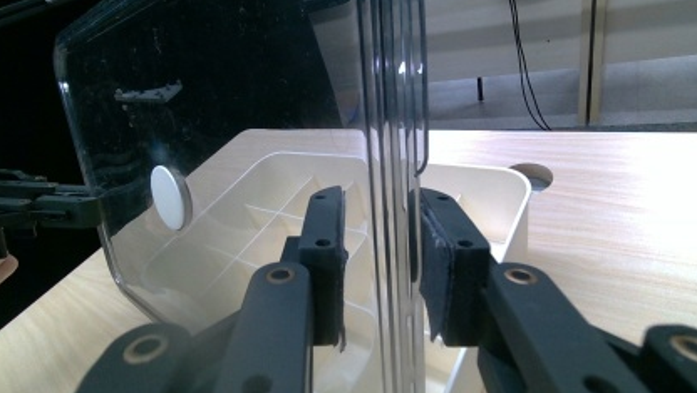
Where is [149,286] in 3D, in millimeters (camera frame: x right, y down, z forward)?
(-153, 70, 279)

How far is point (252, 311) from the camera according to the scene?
61 mm

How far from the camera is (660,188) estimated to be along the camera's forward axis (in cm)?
29.9

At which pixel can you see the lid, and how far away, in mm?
(201, 96), 184 mm

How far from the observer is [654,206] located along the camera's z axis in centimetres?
28.9

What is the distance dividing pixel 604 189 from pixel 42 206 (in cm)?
45.5

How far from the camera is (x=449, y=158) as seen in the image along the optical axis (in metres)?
0.431

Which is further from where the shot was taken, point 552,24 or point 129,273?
point 552,24

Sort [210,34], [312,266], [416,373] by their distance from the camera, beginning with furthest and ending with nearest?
[210,34] → [416,373] → [312,266]

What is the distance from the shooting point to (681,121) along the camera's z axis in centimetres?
125.9

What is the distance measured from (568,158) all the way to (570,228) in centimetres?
9.7

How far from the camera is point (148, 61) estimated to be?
0.677 feet

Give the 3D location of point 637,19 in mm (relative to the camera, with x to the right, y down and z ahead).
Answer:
(895, -550, 1124)

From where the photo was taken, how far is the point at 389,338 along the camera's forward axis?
0.309 ft

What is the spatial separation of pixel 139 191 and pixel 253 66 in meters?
0.153

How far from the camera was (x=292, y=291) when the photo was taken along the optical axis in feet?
0.216

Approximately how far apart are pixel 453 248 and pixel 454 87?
2.096m
